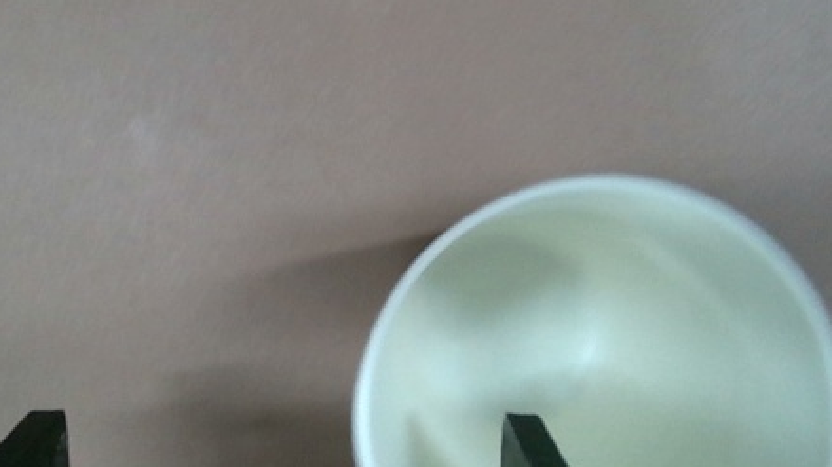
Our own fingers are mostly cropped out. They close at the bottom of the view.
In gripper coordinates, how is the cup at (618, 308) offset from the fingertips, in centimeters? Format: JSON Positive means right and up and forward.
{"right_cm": 8.5, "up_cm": 2.5, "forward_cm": 2.8}
